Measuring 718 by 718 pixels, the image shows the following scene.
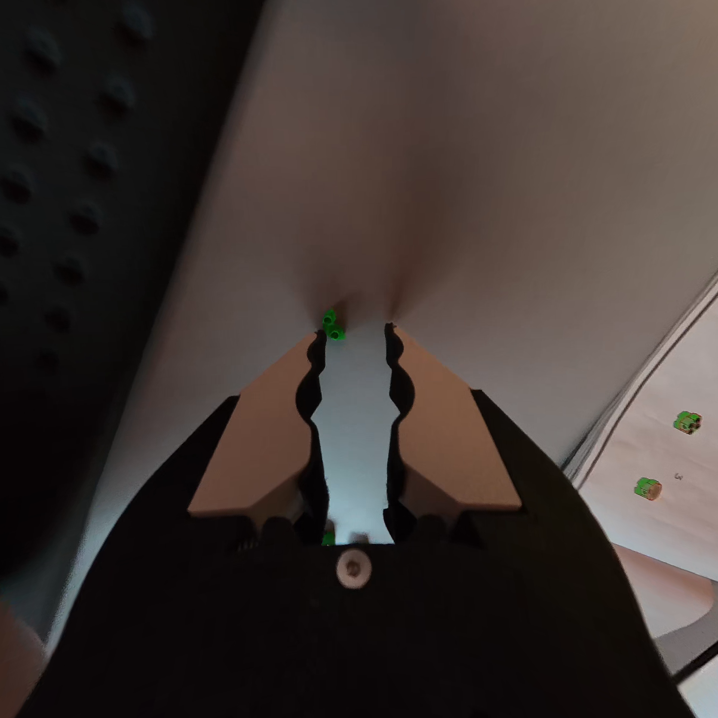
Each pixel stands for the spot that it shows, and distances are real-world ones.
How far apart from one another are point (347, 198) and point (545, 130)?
0.09 metres

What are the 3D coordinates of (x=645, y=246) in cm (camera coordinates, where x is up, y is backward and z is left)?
(5.7, -15.2, -14.4)

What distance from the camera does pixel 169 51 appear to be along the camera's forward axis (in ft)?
0.34

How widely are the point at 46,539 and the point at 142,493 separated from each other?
178 millimetres

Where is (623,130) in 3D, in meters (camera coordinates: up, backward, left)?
(0.103, -0.135, -0.118)

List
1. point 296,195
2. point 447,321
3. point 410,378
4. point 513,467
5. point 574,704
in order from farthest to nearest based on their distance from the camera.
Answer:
1. point 447,321
2. point 296,195
3. point 410,378
4. point 513,467
5. point 574,704

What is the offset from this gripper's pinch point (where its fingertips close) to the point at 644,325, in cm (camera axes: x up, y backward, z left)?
(0.5, -1.2, -15.8)

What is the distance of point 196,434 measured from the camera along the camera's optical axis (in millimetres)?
80

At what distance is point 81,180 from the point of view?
0.11 meters

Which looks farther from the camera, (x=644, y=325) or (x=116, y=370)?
(x=644, y=325)

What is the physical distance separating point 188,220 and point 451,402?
136 millimetres

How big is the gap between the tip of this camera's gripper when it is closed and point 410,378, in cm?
6.0

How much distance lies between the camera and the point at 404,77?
0.12 metres

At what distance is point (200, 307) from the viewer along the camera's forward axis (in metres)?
0.15

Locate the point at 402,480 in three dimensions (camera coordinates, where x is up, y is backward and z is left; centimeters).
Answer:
(-2.9, -7.1, -1.0)

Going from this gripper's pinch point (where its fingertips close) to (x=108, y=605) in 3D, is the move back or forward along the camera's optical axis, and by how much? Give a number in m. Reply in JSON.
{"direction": "back", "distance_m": 0.104}

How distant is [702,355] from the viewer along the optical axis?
172 mm

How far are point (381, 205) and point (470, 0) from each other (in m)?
0.08

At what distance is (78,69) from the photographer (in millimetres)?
102

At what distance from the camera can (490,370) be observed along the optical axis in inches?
6.67

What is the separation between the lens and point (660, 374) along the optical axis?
174 millimetres

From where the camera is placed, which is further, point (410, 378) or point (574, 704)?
point (410, 378)

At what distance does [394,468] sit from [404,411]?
2.5 cm

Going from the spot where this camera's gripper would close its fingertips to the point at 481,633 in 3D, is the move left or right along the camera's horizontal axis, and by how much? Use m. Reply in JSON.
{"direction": "right", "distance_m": 0.019}

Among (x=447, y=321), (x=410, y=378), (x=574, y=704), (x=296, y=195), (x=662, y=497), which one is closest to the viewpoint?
(x=574, y=704)

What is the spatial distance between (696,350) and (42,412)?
34.2cm

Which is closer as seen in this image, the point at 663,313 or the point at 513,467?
the point at 513,467
